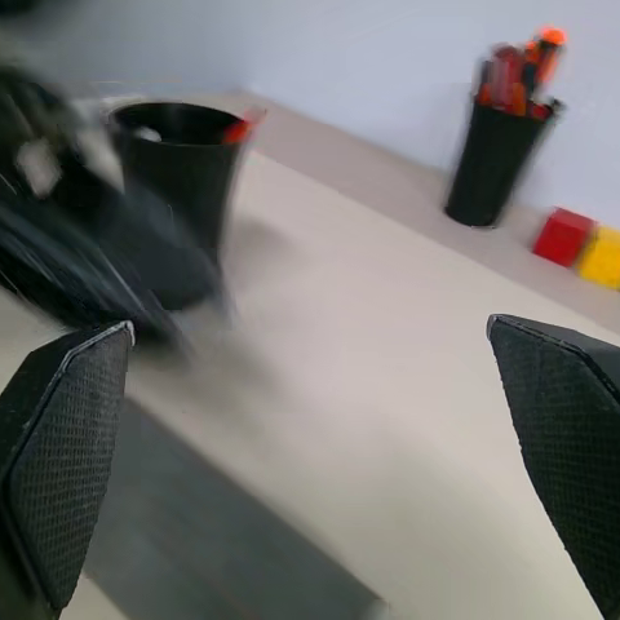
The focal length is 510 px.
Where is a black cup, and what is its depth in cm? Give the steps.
Pixel: (478, 196)
Edges: (482, 227), (513, 115)
Span in pixels = √((513 − 482)² + (227 − 115)²) = 116 px
Physical span ≈ 11.1 cm
Depth = focal length × physical span / span in pixels = 510 × 11.1 / 116 = 48.8 cm
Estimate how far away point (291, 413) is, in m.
0.270
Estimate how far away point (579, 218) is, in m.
0.484
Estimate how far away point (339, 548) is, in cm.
20.9
